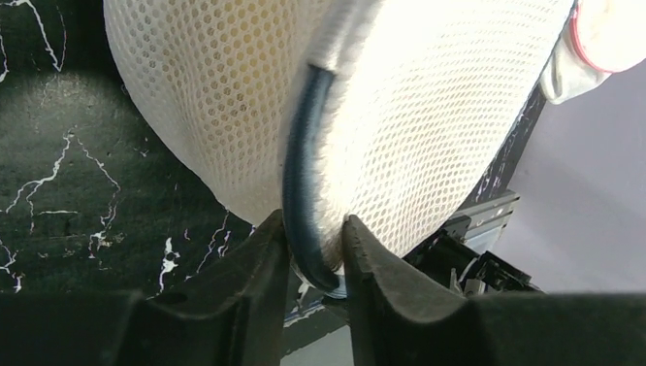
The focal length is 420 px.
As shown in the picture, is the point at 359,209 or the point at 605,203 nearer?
the point at 359,209

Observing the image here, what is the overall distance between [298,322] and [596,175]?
1.743 ft

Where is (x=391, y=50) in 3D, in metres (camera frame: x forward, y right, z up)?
(0.117, 0.019, 0.037)

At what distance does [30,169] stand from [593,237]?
0.744 metres

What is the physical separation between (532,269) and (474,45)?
701 millimetres

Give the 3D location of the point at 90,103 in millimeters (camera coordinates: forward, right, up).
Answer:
(190, -107, 37)

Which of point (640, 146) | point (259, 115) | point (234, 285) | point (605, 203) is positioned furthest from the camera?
point (605, 203)

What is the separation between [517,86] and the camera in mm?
186

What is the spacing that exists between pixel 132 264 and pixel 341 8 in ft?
0.687

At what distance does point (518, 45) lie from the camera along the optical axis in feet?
0.554

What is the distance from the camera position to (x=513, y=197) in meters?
0.742

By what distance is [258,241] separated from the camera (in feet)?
0.365

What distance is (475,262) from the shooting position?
506 mm

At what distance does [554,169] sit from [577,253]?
14.2cm

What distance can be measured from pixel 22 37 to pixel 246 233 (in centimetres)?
18.2

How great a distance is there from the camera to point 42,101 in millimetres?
176

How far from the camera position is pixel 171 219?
25.2cm

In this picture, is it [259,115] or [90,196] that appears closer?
[259,115]

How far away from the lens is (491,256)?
0.492 meters

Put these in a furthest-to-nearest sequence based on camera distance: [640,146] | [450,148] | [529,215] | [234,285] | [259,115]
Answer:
[529,215], [640,146], [450,148], [259,115], [234,285]

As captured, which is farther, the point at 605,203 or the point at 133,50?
the point at 605,203

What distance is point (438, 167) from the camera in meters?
0.178

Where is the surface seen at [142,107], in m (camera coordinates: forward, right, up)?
(0.173, -0.075, 0.031)
